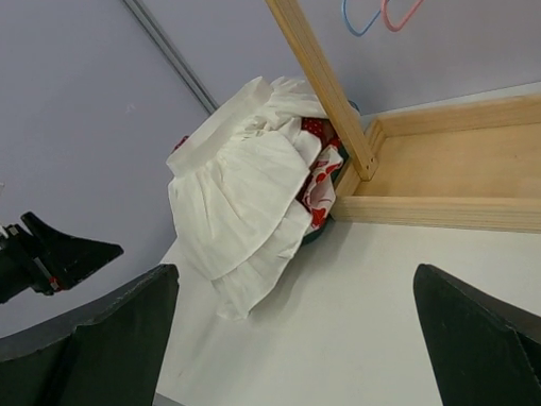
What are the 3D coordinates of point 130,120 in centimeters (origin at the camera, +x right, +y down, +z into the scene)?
(-32.7, -19.2, 100.5)

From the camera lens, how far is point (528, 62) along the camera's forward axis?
699 millimetres

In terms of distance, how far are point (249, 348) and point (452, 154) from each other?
46.8 cm

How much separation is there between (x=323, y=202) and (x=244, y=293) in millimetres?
188

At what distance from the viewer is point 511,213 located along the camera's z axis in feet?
1.675

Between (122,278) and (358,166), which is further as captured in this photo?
(122,278)

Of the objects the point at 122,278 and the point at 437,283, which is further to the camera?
the point at 122,278

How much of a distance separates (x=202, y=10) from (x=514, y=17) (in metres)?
0.629

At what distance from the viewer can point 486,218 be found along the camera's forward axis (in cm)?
54.3

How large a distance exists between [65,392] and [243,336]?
0.625m

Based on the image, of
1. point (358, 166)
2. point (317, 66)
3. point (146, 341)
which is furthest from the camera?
point (358, 166)

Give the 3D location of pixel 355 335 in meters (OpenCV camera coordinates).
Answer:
(0.118, 0.183, 0.562)

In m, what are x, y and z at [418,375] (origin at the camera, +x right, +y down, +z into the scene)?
(0.176, 0.206, 0.475)

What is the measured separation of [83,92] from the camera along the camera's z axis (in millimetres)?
931

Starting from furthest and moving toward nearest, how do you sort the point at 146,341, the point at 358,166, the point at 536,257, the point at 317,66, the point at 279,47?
1. the point at 279,47
2. the point at 358,166
3. the point at 317,66
4. the point at 536,257
5. the point at 146,341

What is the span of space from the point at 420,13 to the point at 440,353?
74.6cm

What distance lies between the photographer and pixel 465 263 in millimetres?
543

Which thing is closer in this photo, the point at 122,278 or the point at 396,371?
the point at 396,371

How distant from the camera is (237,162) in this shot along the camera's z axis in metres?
0.671

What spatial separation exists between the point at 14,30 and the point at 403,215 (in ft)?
2.645

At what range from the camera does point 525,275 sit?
0.484 m

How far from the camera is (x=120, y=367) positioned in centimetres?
10.3

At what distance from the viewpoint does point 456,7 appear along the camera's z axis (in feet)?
2.262
